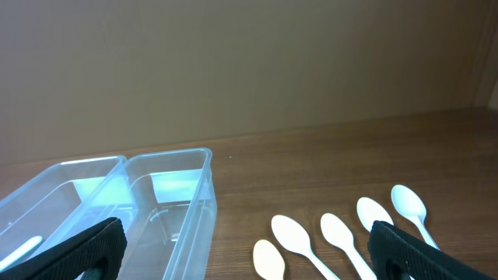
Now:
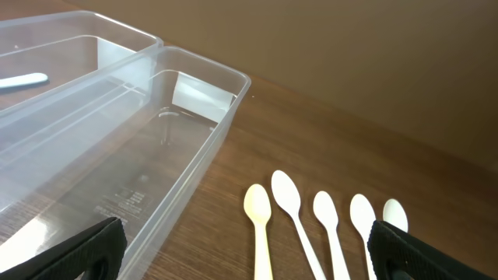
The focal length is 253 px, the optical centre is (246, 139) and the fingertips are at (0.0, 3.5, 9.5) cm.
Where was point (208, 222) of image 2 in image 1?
out of view
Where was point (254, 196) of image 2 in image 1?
[261, 253]
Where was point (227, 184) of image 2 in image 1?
[234, 254]
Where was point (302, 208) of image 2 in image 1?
[313, 240]
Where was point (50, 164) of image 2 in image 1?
out of view
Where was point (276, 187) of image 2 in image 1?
[278, 234]
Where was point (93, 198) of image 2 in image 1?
out of view
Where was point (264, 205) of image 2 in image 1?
[274, 258]
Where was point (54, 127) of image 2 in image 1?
out of view
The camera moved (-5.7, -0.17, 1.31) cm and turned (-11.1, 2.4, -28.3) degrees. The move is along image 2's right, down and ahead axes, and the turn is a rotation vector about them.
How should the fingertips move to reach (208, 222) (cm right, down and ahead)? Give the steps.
In image 1: out of view, so can't triangulate
Depth by eye ≈ 27.2 cm
Right of the camera = (x - centre x) · depth / focal length = (208 - 246) · 27.2 / 253 = -4.1 cm
Down from the camera = (y - centre y) · depth / focal length = (222 - 139) · 27.2 / 253 = 8.9 cm
From the fingertips = (right, down, depth) - fingertips = (-4.1, 8.9, 27.2) - (0.0, 3.5, 9.5) = (-4.1, 5.4, 17.7) cm
Between the fingers? no
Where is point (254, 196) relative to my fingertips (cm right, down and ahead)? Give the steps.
In image 1: (261, 253)
Lens distortion: small
With the camera's turn undone = (261, 253) rotated by (11.1, -2.4, 28.3) degrees = (209, 192)
Shift in x = 209 - 254 = -45 px
Pixels from centre = 209 - 246 = -37 px
Depth = (focal length · move right - pixels from centre · move ahead) / shift = (253 · (-5.7) - (-37) · 1.31) / (-45) = (-1442.1 - (-48.47)) / (-45) = -1393.63 / (-45) = 31.0 cm
Right of the camera = (x - centre x) · depth / focal length = (254 - 246) · 31.0 / 253 = 1.0 cm
Down from the camera = (y - centre y) · depth / focal length = (196 - 139) · 31.0 / 253 = 7.0 cm
From the fingertips = (right, down, depth) - fingertips = (1.0, 7.0, 31.0) - (0.0, 3.5, 9.5) = (1.0, 3.5, 21.5) cm
Between the fingers? no
